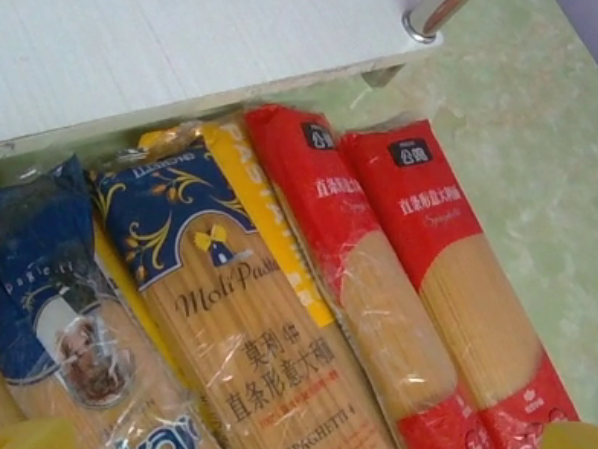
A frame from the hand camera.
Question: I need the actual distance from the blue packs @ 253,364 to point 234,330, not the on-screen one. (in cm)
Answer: ~2.0 centimeters.

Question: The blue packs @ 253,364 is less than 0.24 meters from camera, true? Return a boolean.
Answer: False

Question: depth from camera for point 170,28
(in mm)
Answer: ~353 millimeters.

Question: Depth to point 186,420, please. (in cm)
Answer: ~28.1 centimeters.

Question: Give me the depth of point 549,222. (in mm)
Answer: ~539 millimeters.

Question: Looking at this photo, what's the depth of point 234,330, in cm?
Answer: ~31.0 centimeters.

